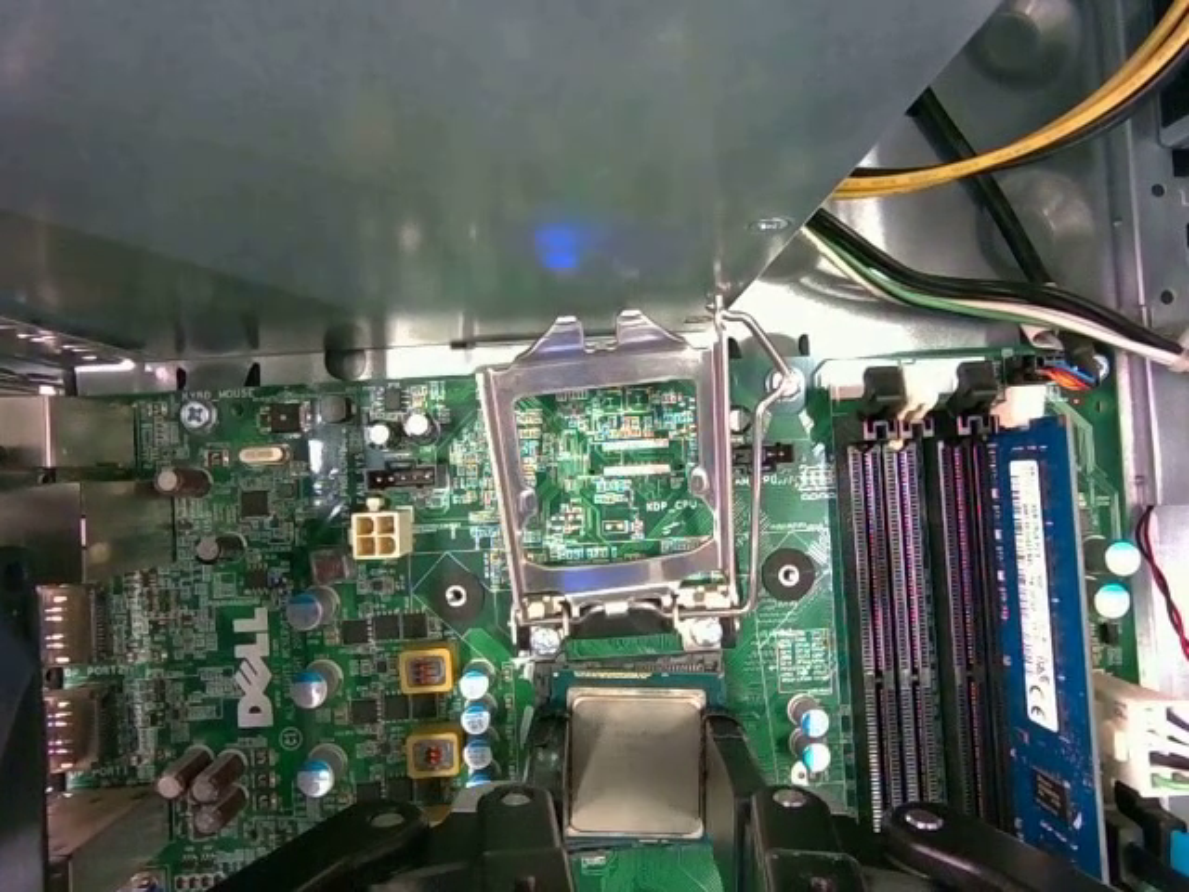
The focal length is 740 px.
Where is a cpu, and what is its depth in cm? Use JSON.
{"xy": [638, 759], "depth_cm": 15.6}
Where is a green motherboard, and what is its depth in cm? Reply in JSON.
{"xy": [277, 558], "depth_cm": 16.5}
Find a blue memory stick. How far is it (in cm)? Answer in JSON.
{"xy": [1037, 614], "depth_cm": 14.7}
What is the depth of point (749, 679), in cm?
16.6
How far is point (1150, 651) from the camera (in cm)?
17.6
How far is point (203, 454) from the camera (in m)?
0.165
